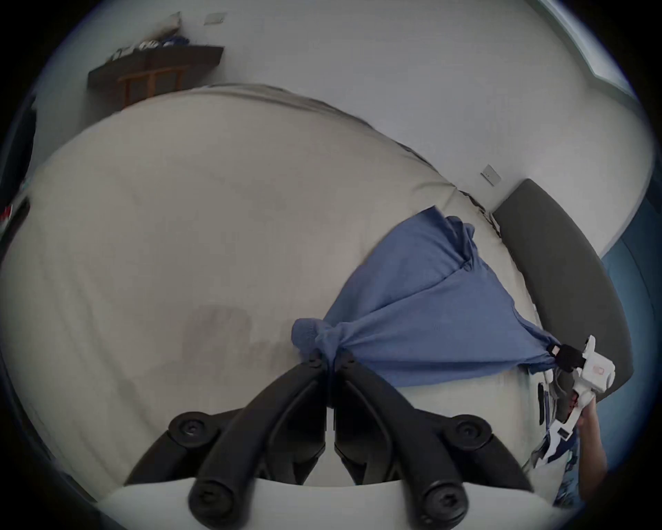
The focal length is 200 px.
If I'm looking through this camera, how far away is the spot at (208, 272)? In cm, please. 15.0
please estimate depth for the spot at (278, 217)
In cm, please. 22.2
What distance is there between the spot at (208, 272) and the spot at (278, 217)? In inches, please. 4.2
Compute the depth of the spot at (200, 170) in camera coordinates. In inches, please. 8.4
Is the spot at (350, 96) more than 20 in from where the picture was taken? yes
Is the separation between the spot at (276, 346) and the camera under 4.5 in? no
